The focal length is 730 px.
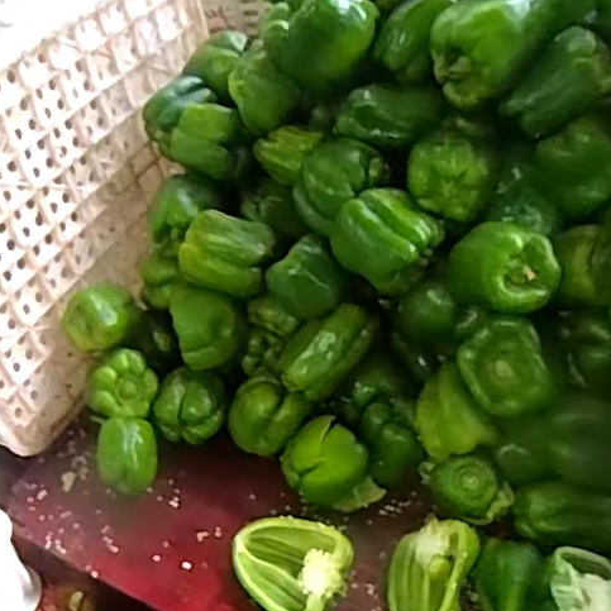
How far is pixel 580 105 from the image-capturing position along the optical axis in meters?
0.619

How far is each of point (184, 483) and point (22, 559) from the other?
16.6 cm

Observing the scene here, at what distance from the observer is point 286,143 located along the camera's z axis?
72.8 cm

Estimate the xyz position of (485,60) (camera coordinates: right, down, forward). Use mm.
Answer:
(135, -184, 602)

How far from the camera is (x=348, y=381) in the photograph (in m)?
0.683

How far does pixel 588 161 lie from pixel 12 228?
500 mm

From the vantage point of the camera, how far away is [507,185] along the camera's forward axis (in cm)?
66.9

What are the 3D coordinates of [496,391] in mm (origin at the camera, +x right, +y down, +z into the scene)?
(155, 75, 611)

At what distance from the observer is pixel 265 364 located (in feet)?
2.433

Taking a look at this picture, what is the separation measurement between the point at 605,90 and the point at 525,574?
15.29 inches

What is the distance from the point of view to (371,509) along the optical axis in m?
0.654

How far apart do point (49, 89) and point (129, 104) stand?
0.111 m

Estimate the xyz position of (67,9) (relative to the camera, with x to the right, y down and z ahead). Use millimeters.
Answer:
(-240, -288, 744)

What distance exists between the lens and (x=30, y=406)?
2.268 feet

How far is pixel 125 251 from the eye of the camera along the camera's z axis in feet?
2.648

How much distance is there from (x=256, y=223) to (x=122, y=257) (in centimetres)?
20.3

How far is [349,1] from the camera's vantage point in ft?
2.150

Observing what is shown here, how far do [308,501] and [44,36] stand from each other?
48.8 centimetres
